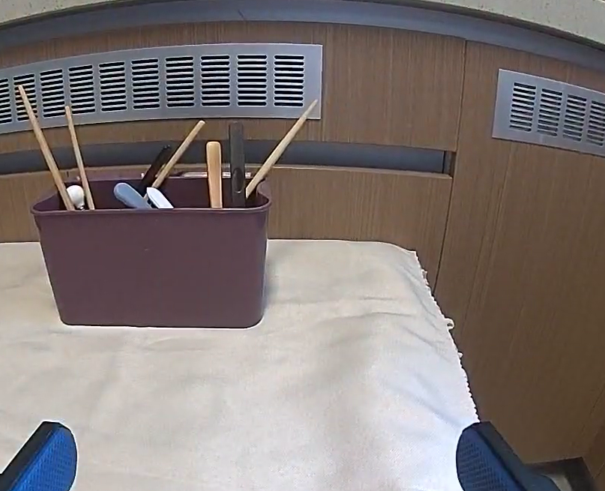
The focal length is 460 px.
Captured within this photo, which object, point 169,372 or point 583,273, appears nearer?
point 169,372

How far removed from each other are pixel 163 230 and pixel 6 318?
0.616 feet

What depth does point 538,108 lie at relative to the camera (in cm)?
46.5

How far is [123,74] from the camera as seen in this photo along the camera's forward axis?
444 millimetres

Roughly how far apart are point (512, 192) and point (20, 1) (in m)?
0.59

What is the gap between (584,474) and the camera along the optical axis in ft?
2.29

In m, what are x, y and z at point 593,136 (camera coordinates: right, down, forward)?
(0.358, -0.142, 0.476)

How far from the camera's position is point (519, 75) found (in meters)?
0.45

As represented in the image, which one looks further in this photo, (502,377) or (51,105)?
(502,377)

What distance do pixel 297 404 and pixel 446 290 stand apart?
327 millimetres

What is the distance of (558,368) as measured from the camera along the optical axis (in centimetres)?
61.9

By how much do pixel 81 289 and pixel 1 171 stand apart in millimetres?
278

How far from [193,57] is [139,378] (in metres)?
0.32

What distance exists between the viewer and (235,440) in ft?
0.85

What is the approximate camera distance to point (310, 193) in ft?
1.66

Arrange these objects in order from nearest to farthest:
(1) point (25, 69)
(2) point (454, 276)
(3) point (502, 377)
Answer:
(1) point (25, 69)
(2) point (454, 276)
(3) point (502, 377)

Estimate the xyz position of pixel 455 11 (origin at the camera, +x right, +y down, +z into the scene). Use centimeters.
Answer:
(16.2, -24.6, 42.0)

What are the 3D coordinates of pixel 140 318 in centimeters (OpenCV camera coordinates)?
(-13.3, 5.8, 35.9)

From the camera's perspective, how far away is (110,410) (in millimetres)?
274

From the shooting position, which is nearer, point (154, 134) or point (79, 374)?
point (79, 374)

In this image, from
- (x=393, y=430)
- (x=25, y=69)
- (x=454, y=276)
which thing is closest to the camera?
(x=393, y=430)

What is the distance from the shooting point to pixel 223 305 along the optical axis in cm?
36.1

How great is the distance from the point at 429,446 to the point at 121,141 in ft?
1.40
